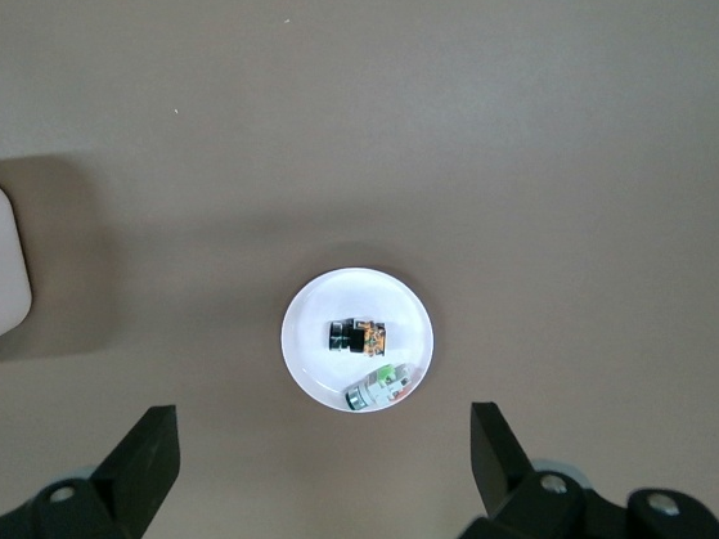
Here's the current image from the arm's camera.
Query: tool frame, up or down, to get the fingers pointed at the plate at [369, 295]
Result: down
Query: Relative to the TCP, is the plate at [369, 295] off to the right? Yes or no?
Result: yes
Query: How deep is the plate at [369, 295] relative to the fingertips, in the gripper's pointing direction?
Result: approximately 44 centimeters
